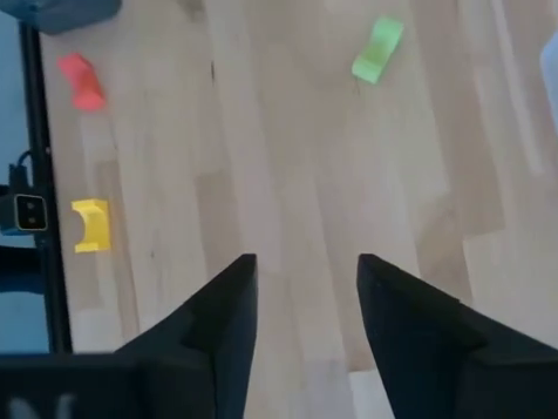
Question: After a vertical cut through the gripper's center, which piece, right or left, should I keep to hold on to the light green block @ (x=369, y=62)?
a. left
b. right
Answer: b

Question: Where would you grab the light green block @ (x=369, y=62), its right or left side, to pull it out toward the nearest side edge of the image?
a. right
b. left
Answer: a

